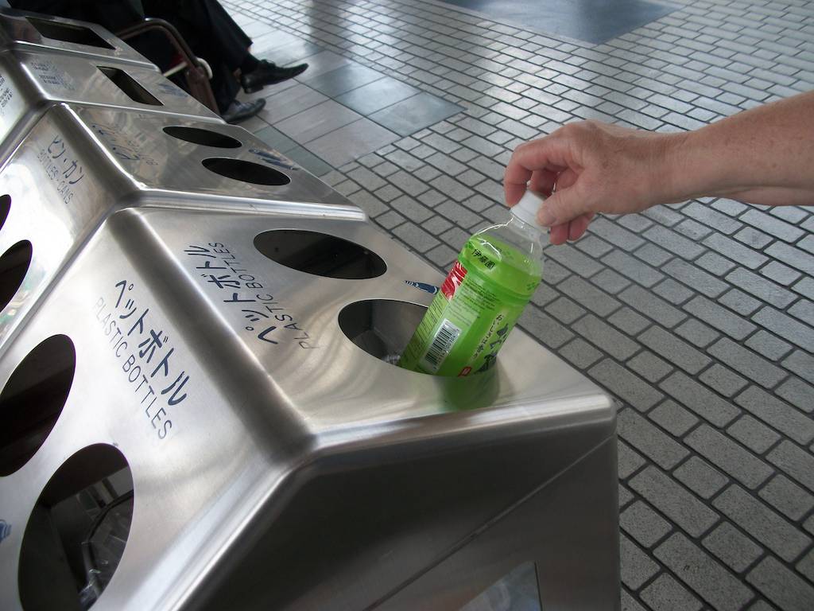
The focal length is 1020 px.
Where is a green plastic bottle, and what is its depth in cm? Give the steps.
Pixel: (481, 297)
Opposite edges: (429, 373), (540, 199)
Size in the image = sqrt((540 - 429)^2 + (373 - 199)^2) = 206 px
Real size ≈ 18.6 cm
Distance = focal length * real size / size in the image = 1020 * 18.6 / 206 = 92.1 cm
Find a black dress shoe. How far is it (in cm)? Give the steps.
Pixel: (269, 75)
Opposite edges: (240, 83), (307, 65)
Size in the image = sqrt((307 - 240)^2 + (83 - 65)^2) = 69 px
Real size ≈ 21.8 cm
Distance = focal length * real size / size in the image = 1020 * 21.8 / 69 = 322.3 cm
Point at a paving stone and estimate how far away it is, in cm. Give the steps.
Pixel: (674, 501)
Opposite edges: (636, 474), (710, 527)
Size in the image = sqrt((710 - 636)^2 + (527 - 474)^2) = 91 px
Real size ≈ 14.7 cm
Distance = focal length * real size / size in the image = 1020 * 14.7 / 91 = 164.8 cm
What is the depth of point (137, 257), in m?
1.01
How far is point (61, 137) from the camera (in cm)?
124.7
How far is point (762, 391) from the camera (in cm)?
182.5
